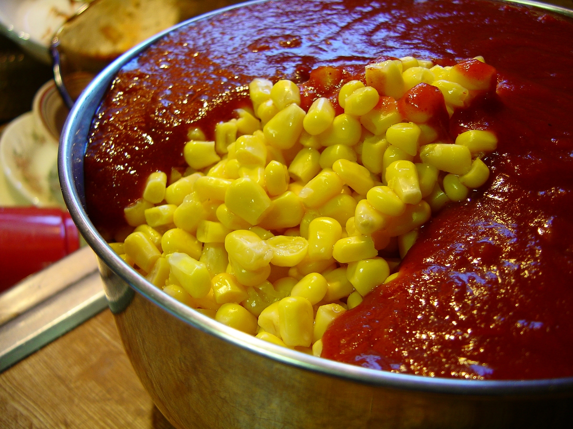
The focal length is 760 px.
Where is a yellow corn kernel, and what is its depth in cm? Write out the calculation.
Location: (447, 157)
Opposite edges: (420, 151), (471, 163)
Span in pixels = √((471 - 420)² + (163 - 151)²) = 52 px
Real span ≈ 1.0 cm
Depth = focal length · real span / span in pixels = 760 · 1.0 / 52 = 14.6 cm
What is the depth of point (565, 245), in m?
0.137
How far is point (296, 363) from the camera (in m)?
0.117
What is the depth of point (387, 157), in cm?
15.8
